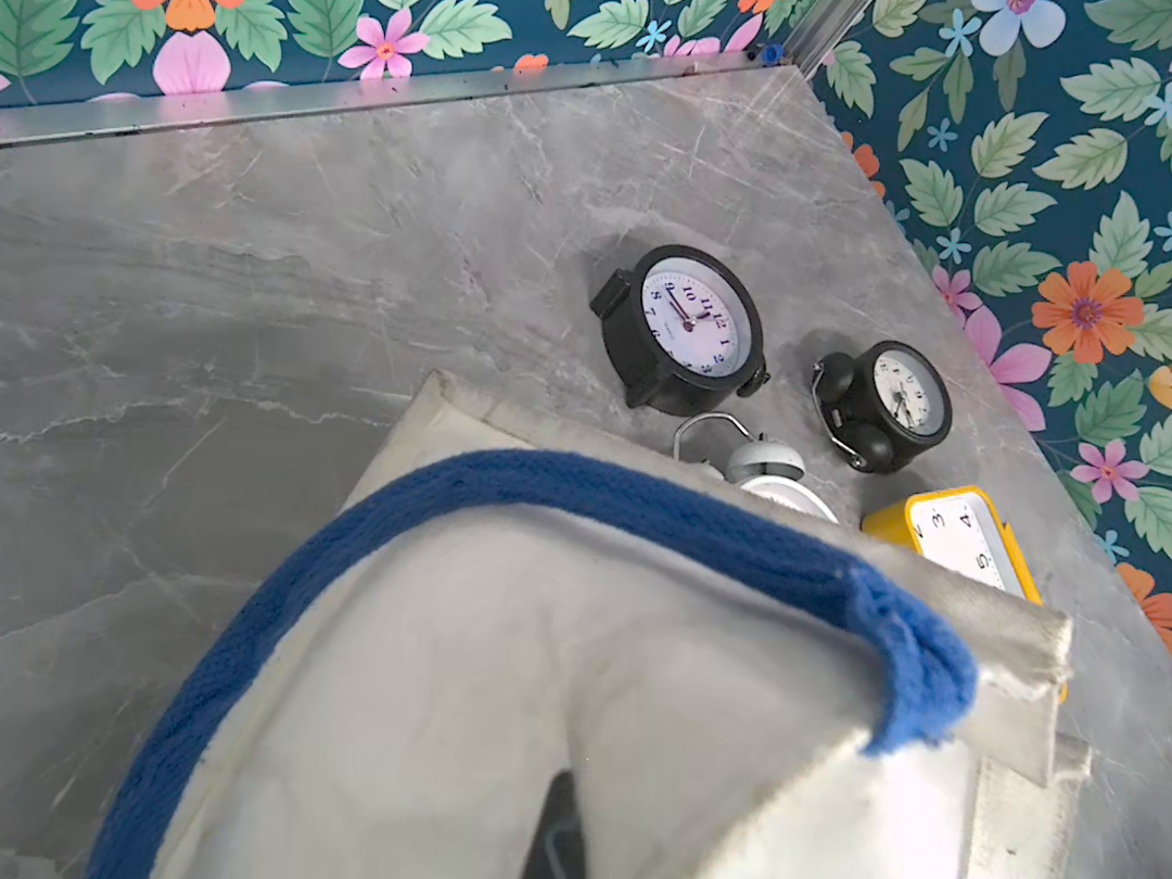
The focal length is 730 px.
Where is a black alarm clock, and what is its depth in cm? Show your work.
Location: (678, 315)
Opposite edges: (651, 249), (709, 410)
Size in pixels = √((709 − 651)² + (410 − 249)²) = 171 px
Physical size ≈ 10.9 cm
Depth = focal length × physical size ÷ size in pixels = 730 × 10.9 ÷ 171 = 46.5 cm
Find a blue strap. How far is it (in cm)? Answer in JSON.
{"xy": [866, 609], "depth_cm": 9.0}
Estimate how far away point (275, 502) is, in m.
0.358
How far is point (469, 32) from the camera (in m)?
0.517
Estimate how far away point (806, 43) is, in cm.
74.8
